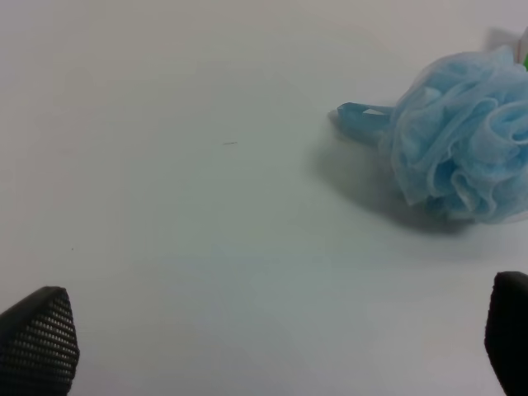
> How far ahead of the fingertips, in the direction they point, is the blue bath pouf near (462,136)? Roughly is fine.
The blue bath pouf near (462,136) is 23 centimetres ahead.
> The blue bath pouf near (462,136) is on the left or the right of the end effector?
Right!
